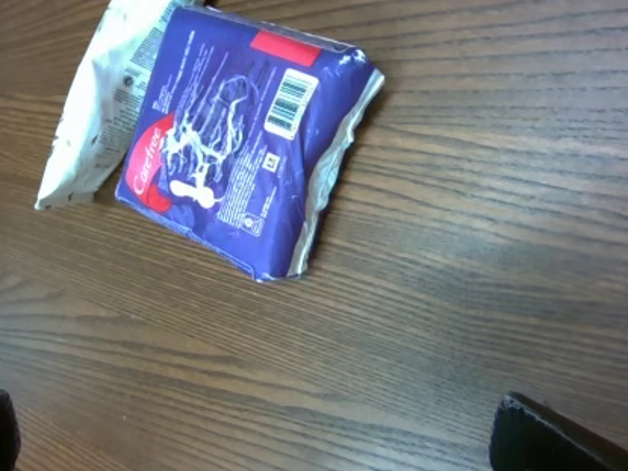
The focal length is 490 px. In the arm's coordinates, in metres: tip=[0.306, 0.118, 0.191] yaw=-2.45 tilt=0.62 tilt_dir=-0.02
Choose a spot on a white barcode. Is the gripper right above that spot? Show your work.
White barcode: at (297, 87)
Spot straight below the gripper: (427, 288)
Error right in the image ≈ -0.055 m
Error up in the image ≈ 0.105 m
Image right, in the arm's axes = (cos(yaw), sin(yaw)) = (cos(-2.45), sin(-2.45)) = (-0.770, -0.638)
Image up, in the arm's axes = (-sin(yaw), cos(yaw)) = (0.638, -0.770)
Move = error right × image right + error up × image up = -0.055 × (-0.770, -0.638) + 0.105 × (0.638, -0.770) = (0.109, -0.046) m
New position = tip + move = (0.306, 0.118) + (0.109, -0.046) = (0.415, 0.072) m
Distance to move = √(0.109² + (-0.046)²) = 0.118 m
Lined up (within 0.02 m)? 0.118 ≥ 0.02, so no
